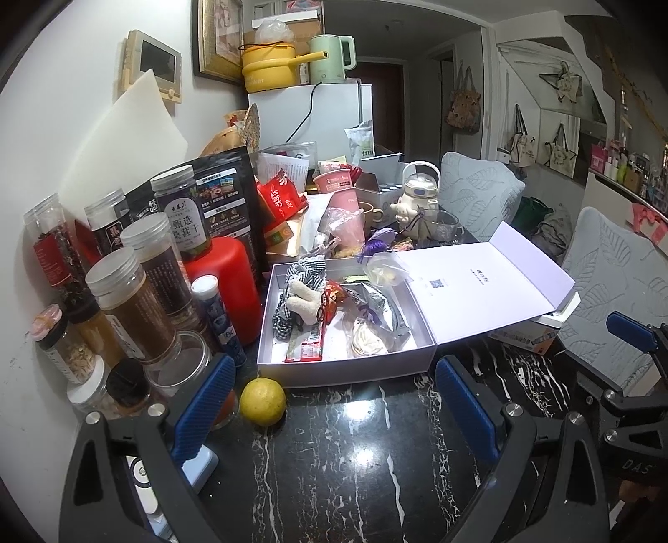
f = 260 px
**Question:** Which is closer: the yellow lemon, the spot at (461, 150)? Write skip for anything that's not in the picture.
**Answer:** The yellow lemon is nearer.

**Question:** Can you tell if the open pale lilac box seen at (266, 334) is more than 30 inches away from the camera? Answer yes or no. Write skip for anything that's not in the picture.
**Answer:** no

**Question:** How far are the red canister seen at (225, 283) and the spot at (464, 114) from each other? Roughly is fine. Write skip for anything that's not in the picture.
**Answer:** Estimated: 94 inches.

